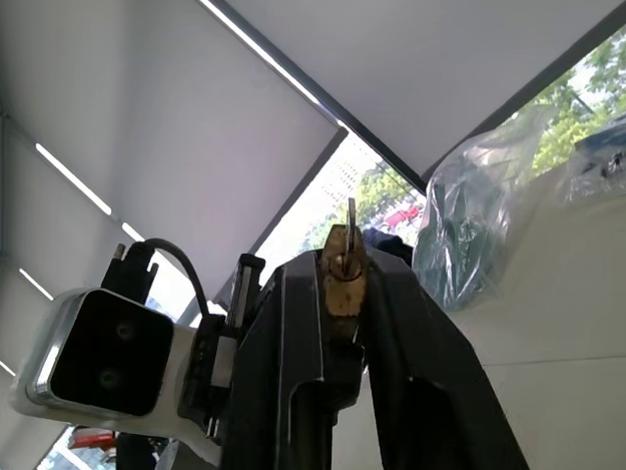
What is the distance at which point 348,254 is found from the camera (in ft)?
0.275

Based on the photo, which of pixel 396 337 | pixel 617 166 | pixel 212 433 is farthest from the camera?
pixel 617 166

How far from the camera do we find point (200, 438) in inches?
6.86

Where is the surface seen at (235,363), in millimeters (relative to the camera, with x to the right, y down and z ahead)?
(-13, 21, 64)

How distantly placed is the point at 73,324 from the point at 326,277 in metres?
0.111

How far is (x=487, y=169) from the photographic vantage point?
0.532 m

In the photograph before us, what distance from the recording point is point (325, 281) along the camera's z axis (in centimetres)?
8.3

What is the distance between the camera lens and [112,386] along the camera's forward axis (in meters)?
0.149

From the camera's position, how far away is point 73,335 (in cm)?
14.1

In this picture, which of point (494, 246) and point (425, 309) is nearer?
point (425, 309)

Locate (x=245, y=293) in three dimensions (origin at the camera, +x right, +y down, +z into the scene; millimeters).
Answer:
(-32, 28, 188)

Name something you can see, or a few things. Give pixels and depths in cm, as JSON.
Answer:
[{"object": "key", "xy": [351, 226], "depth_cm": 8.5}]

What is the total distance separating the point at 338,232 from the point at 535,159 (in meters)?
0.552

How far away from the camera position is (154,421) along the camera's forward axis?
0.521ft

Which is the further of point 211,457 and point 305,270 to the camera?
point 211,457

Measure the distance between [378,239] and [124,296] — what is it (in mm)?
847

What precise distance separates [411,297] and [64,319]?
0.136m

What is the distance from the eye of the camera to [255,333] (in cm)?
6.7
